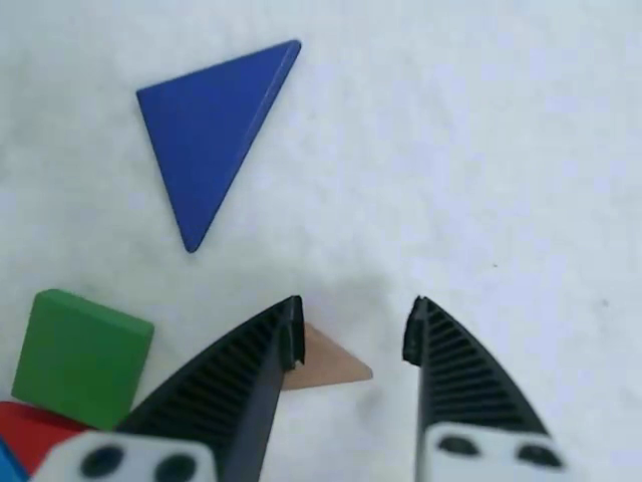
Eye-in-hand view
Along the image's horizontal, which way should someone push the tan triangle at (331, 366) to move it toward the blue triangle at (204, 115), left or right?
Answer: Left
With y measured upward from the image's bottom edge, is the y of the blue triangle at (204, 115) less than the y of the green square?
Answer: No
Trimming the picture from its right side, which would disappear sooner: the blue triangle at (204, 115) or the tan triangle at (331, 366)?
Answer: The tan triangle
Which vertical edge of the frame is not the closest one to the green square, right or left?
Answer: Right
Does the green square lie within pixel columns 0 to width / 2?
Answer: Yes
